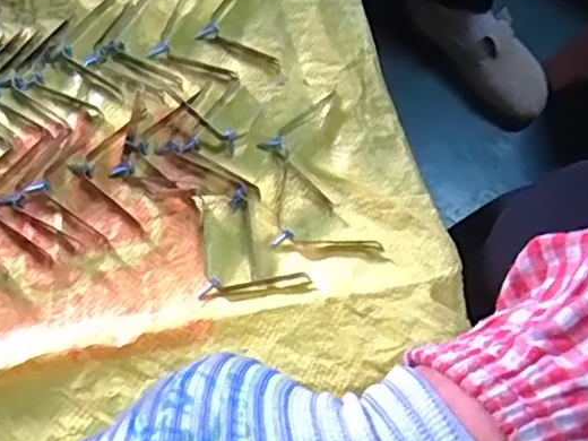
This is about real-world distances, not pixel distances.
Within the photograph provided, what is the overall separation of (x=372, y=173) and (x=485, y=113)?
573mm

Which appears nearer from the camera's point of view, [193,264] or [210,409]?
[210,409]

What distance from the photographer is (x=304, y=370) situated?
0.32 meters

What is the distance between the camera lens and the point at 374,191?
1.210ft

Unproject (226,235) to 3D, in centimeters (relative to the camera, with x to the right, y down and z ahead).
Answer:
(-3.8, 0.9, 36.1)

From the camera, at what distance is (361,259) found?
1.145 ft

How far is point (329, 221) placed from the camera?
0.37 meters

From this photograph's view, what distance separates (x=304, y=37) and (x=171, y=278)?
0.17m

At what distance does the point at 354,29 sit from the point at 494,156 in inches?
20.39

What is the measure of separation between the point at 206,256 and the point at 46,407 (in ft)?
0.36

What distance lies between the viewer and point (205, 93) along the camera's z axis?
39.2 centimetres

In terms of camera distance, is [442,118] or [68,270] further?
[442,118]

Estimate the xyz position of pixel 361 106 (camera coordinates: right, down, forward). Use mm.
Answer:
(41, -69, 393)

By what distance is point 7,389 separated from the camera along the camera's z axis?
0.30m

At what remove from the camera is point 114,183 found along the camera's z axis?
0.37m

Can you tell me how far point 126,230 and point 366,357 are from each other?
148 mm

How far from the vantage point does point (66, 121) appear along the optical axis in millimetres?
375

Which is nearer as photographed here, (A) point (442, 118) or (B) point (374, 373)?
(B) point (374, 373)

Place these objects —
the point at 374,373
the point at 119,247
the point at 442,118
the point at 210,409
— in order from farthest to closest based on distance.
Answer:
the point at 442,118 > the point at 119,247 > the point at 374,373 > the point at 210,409

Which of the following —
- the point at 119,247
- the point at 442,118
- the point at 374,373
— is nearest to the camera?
the point at 374,373

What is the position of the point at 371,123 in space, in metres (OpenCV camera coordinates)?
(0.046, -0.058, 0.391)

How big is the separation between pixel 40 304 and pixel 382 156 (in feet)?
0.69

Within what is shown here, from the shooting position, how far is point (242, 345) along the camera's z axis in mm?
319
